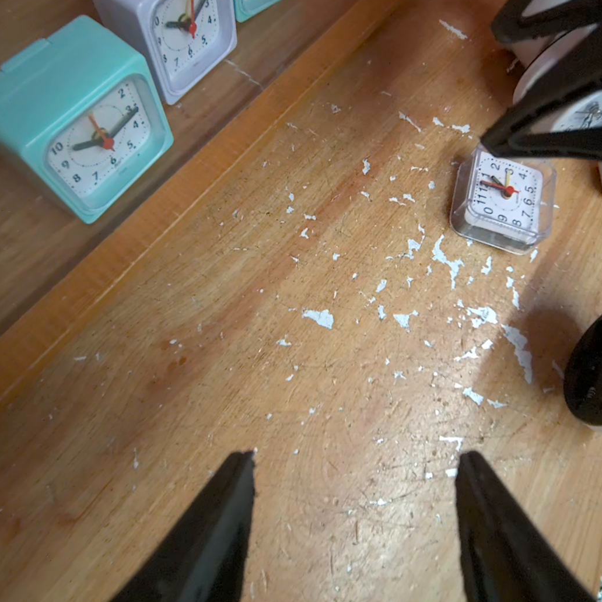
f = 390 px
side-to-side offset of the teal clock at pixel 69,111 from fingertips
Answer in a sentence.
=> The sideways correction needed to align the end effector with the teal clock at pixel 69,111 is 4.1in to the left.
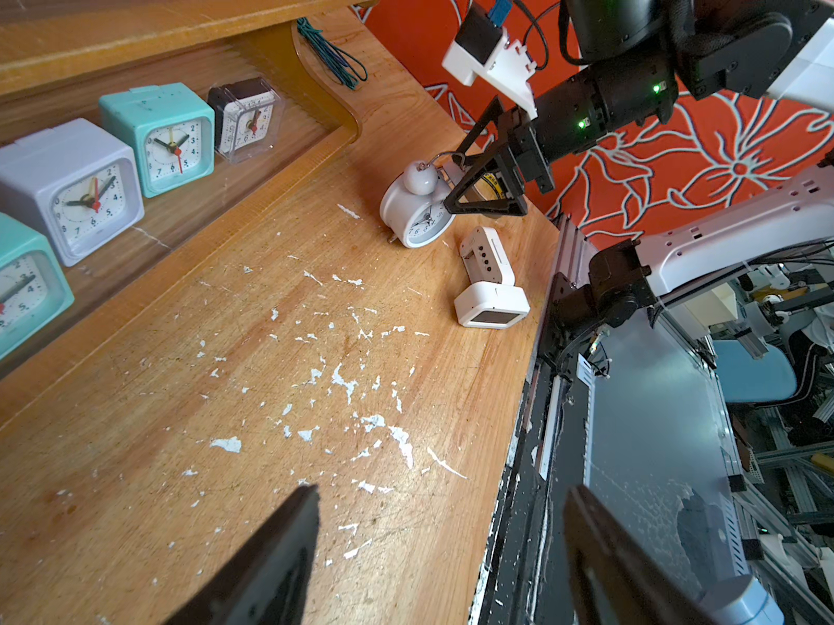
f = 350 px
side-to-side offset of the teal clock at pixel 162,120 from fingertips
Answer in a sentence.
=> The sideways correction needed to align the end effector with the teal clock at pixel 162,120 is 7.3in to the left.
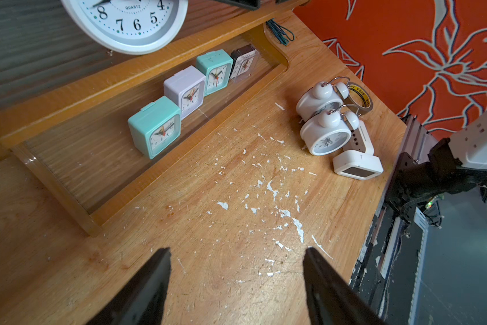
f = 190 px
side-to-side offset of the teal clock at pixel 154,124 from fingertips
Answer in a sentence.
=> The sideways correction needed to align the end effector with the teal clock at pixel 154,124 is 3.8in to the left.
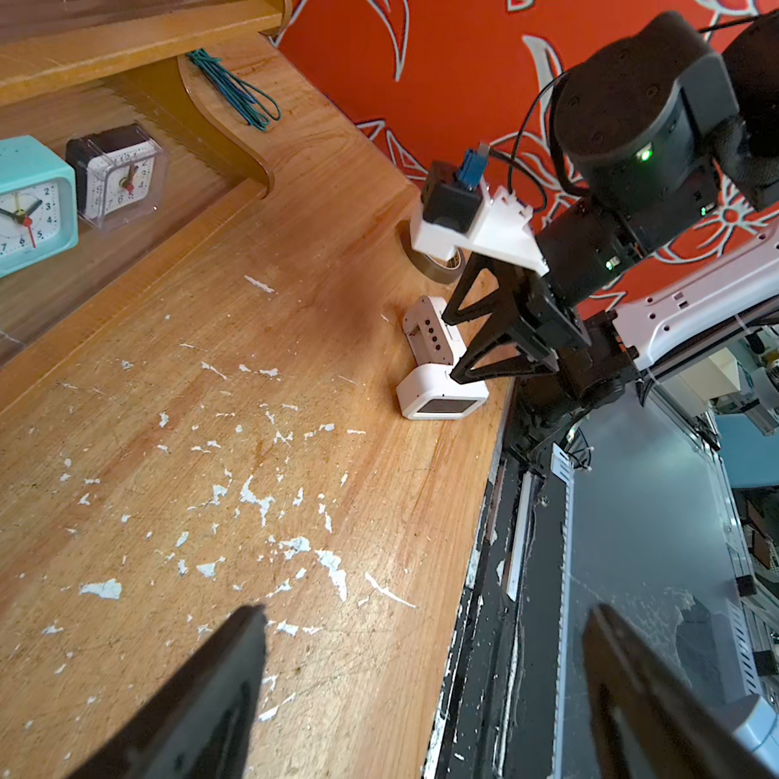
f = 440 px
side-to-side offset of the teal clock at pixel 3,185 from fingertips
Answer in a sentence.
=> The sideways correction needed to align the end effector with the teal clock at pixel 3,185 is 8.8in to the left.
